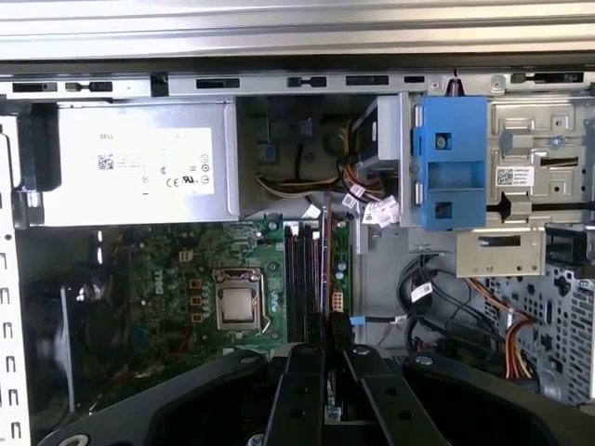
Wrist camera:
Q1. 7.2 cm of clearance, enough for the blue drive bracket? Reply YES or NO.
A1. YES.

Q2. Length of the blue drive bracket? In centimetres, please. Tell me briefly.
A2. Somewhere around 8.1 cm.

